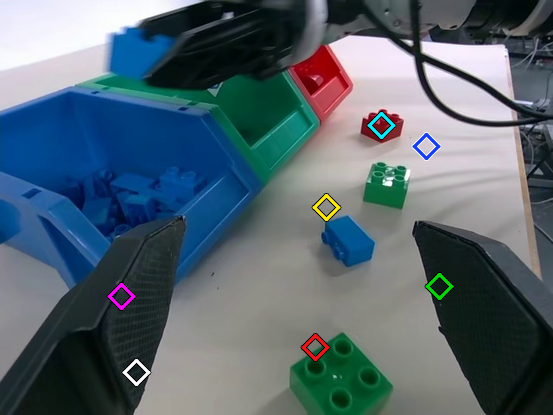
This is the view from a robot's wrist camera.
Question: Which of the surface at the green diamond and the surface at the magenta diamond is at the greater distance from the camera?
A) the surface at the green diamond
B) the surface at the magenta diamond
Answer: A

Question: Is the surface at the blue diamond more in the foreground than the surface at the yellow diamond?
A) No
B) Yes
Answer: A

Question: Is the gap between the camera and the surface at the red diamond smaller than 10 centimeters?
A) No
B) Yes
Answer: A

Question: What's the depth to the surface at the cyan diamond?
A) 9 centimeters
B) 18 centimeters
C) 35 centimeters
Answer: C

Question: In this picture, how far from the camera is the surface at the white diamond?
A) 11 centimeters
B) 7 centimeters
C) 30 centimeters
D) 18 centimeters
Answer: B

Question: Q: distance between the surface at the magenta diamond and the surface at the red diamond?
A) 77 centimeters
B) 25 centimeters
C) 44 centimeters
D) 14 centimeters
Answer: D

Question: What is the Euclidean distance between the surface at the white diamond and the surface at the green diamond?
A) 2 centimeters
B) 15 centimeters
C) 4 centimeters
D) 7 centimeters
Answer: D

